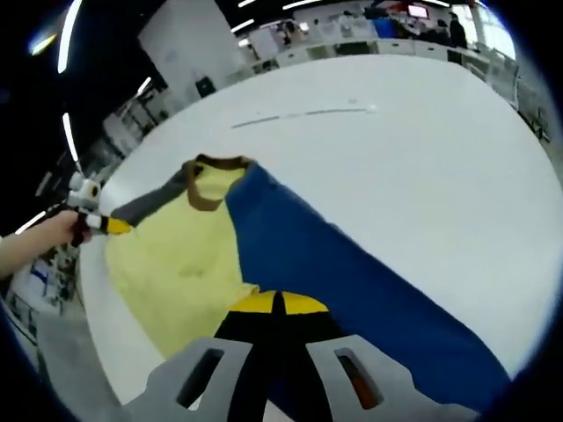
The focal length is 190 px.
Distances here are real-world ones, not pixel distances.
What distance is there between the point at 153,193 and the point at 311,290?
0.38 m

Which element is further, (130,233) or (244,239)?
(130,233)

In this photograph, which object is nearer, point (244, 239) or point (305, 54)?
point (244, 239)

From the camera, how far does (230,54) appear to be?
1.79 metres

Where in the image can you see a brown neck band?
[211,180]

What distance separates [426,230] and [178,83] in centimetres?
345.3

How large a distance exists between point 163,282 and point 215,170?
0.17m

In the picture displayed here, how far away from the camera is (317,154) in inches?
8.29

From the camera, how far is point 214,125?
0.45 metres

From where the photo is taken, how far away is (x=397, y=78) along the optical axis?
0.29m

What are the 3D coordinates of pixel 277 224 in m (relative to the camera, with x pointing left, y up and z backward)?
(0.001, -0.012, -0.160)

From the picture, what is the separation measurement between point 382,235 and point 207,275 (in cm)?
15.3

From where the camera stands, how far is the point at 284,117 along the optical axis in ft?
1.02

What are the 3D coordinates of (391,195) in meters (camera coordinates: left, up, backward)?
(-0.098, 0.013, -0.142)

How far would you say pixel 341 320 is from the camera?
9.8 centimetres

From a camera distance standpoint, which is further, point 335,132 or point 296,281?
point 335,132

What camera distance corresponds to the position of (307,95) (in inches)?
13.67

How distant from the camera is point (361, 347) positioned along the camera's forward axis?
5.1 cm
